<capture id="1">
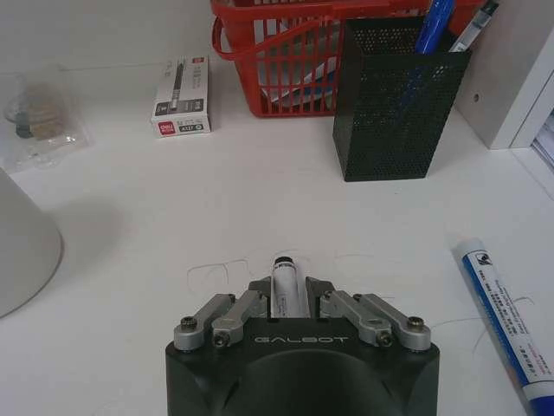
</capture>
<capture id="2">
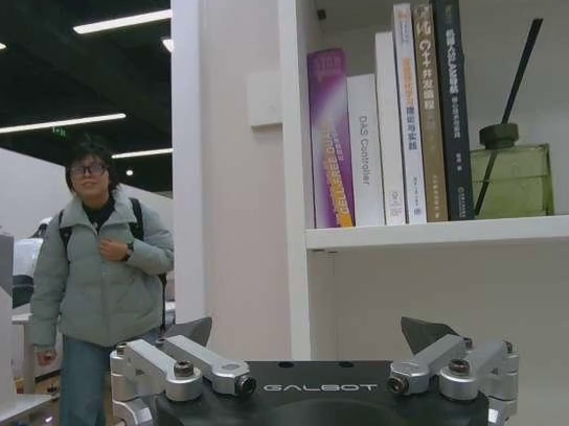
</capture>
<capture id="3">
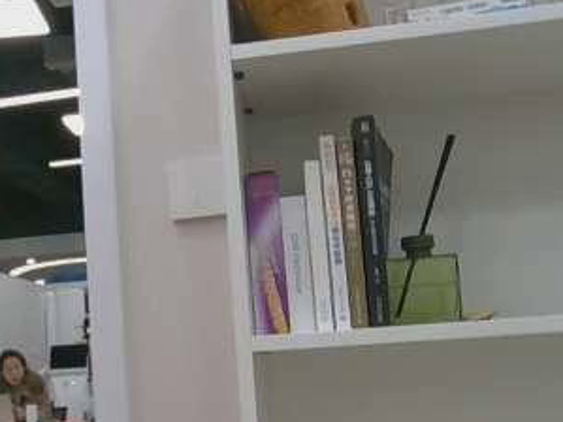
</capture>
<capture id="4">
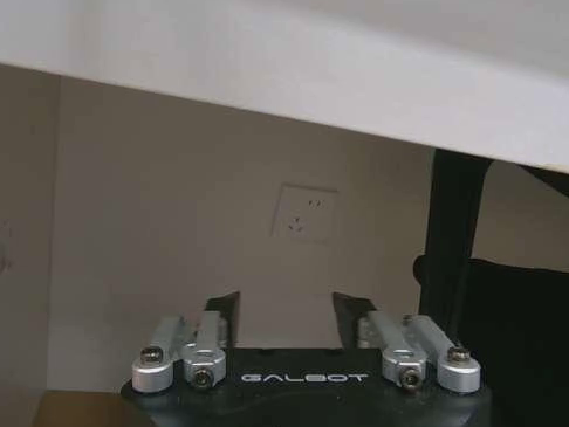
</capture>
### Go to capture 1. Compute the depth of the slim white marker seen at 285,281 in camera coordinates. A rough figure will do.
around 211 mm

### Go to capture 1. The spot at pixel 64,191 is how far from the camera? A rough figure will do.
around 303 mm

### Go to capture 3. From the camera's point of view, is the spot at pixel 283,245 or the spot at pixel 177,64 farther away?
the spot at pixel 177,64

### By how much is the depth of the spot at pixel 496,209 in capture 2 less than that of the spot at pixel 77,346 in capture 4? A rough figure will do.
191 mm

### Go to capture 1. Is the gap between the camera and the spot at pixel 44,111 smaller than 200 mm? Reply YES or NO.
NO

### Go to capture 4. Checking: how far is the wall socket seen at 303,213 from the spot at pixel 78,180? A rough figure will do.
around 306 mm

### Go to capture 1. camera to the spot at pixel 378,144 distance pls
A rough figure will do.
around 267 mm

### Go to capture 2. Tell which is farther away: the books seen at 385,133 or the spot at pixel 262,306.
the spot at pixel 262,306

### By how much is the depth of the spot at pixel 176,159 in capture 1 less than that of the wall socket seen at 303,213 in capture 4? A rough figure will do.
330 mm

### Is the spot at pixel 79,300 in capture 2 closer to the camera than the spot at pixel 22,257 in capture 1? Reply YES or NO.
NO

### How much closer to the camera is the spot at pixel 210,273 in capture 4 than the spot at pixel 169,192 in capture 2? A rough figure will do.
5772 mm

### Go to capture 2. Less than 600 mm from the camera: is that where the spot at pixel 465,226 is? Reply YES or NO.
YES

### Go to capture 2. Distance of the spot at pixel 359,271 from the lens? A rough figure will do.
around 600 mm

